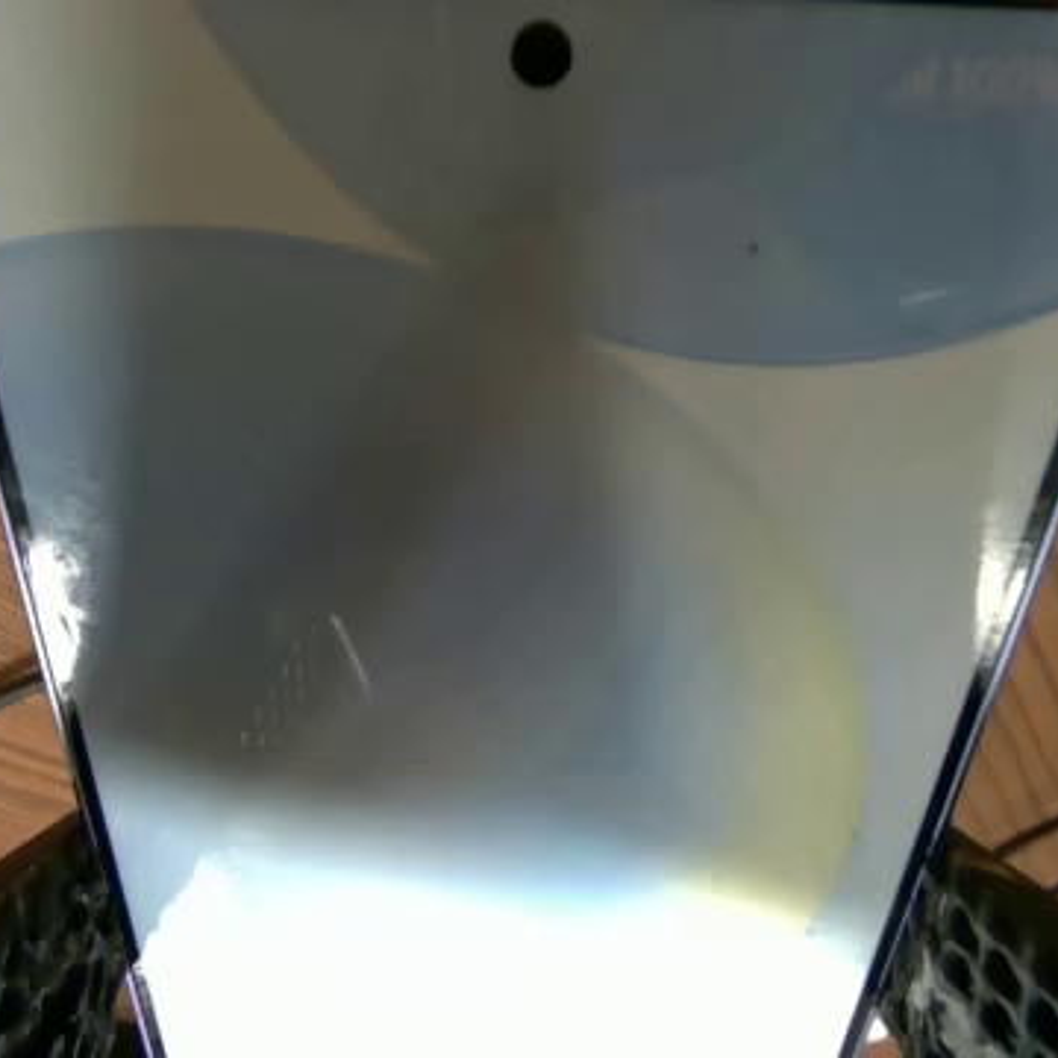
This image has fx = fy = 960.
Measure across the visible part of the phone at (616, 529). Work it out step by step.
True span ≈ 7.7 cm
Edge pixels: (7, 529), (1053, 529)
Span in the image = 1053 − 7 = 1046 px
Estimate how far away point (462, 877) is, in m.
0.09
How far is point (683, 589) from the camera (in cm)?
7.2
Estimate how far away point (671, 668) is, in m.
0.07
